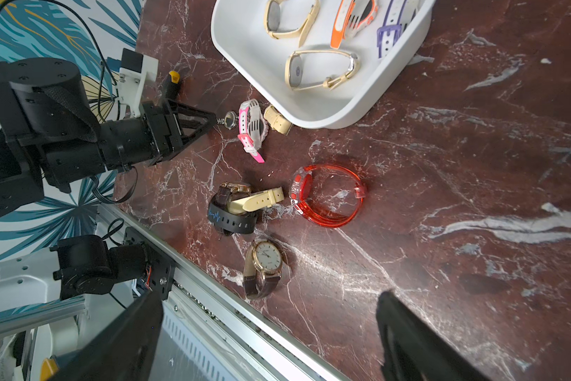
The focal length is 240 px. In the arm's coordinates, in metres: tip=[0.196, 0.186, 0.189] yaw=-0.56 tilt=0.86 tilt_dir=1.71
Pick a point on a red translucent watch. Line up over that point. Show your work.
Red translucent watch: pixel (302, 182)
Where the gripper would land: (374, 247)
Gap right in the picture ≈ -0.062 m
Gap up in the picture ≈ 0.061 m
Picture right, in the arm's axes = (cos(yaw), sin(yaw)) = (cos(-0.56), sin(-0.56)) = (0.847, -0.531)
Picture up, in the arm's axes = (-sin(yaw), cos(yaw)) = (0.531, 0.847)
Move = gap right · picture right + gap up · picture up = -0.062 · (0.847, -0.531) + 0.061 · (0.531, 0.847) = (-0.020, 0.085) m
New position = tip + move = (0.196, 0.186) + (-0.020, 0.085) = (0.176, 0.271) m
Distance to move = √((-0.020)² + 0.085²) = 0.087 m
Lined up to begin with (within 0.02 m)? 0.087 ≥ 0.02, so no
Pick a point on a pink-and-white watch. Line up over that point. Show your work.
Pink-and-white watch: pixel (250, 136)
Where the gripper would land: (374, 247)
Gap right in the picture ≈ -0.135 m
Gap up in the picture ≈ 0.119 m
Picture right, in the arm's axes = (cos(yaw), sin(yaw)) = (cos(-0.56), sin(-0.56)) = (0.847, -0.531)
Picture up, in the arm's axes = (-sin(yaw), cos(yaw)) = (0.531, 0.847)
Move = gap right · picture right + gap up · picture up = -0.135 · (0.847, -0.531) + 0.119 · (0.531, 0.847) = (-0.051, 0.172) m
New position = tip + move = (0.196, 0.186) + (-0.051, 0.172) = (0.145, 0.358) m
Distance to move = √((-0.051)² + 0.172²) = 0.179 m
Lined up to begin with (within 0.02 m)? 0.179 ≥ 0.02, so no
